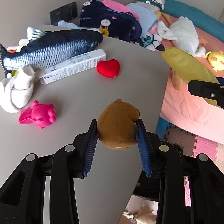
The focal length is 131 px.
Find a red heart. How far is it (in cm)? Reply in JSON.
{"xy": [108, 67], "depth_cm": 25.5}
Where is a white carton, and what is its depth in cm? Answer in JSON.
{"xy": [77, 65], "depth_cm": 25.0}
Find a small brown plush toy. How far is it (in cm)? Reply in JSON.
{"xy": [118, 124], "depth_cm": 10.5}
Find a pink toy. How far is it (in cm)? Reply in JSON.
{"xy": [39, 114], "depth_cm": 16.5}
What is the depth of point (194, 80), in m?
0.147
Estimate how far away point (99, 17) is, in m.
0.507
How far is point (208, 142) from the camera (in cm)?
93.4
